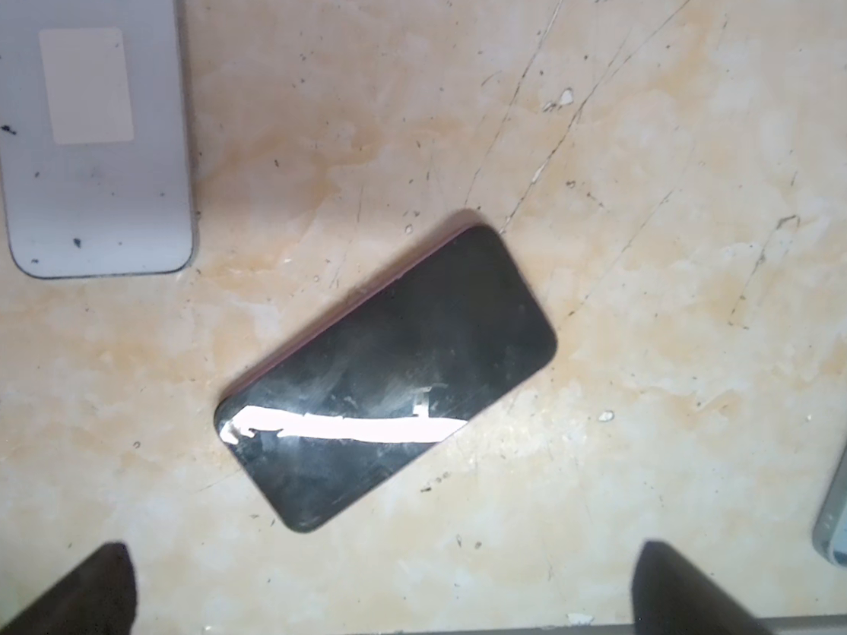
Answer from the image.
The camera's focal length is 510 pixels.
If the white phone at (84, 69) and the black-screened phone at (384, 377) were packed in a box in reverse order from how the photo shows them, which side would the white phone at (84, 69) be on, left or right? Right
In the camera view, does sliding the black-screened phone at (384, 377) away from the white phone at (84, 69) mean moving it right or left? Right
